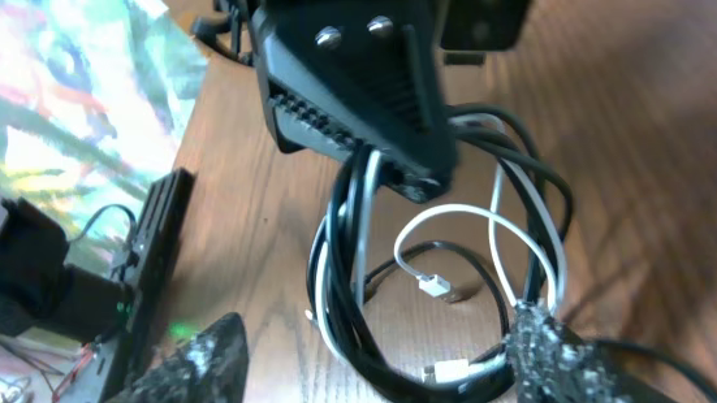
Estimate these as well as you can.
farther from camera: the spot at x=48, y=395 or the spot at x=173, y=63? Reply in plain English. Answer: Comparing how far the spot at x=48, y=395 and the spot at x=173, y=63 are from the camera, the farther is the spot at x=173, y=63.
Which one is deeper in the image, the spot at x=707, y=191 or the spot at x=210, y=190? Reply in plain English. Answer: Of the spot at x=210, y=190 and the spot at x=707, y=191, the one farther from the camera is the spot at x=210, y=190.
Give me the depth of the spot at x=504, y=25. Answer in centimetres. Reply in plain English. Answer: The depth of the spot at x=504, y=25 is 19.3 cm.
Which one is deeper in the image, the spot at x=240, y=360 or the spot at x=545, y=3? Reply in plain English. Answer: Looking at the spot at x=545, y=3 and the spot at x=240, y=360, the one further back is the spot at x=545, y=3.
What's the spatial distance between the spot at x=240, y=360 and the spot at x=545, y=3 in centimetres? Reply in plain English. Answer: In the real scene, the spot at x=240, y=360 and the spot at x=545, y=3 are separated by 41.2 cm, point to point.
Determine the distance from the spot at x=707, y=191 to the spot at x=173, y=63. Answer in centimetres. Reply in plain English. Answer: The spot at x=707, y=191 and the spot at x=173, y=63 sit about 90.0 cm from each other.
